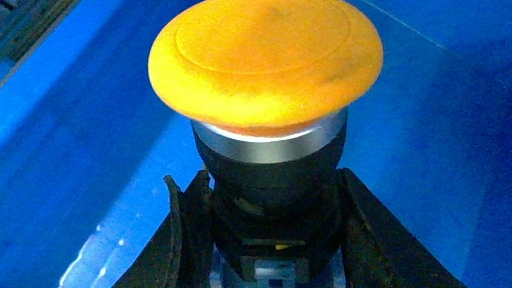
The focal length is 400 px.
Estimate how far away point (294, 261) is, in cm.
7.8
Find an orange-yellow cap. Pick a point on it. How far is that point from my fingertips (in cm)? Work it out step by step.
Where the fingertips would meet: pixel (273, 184), depth ≈ 10.0 cm
Orange-yellow cap: pixel (264, 60), depth ≈ 6.5 cm
Forward = object depth - fingertip depth = 6.5 - 10.0 = -3.5 cm
Right of the fingertips ≈ -0.4 cm
Down from the fingertips ≈ -2.8 cm
Total distance = √(forward² + right² + down²) = √((-3.5)² + (-0.4)² + (-2.8)²) = 4.5 cm
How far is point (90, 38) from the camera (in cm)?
18.0
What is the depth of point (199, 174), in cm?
8.9
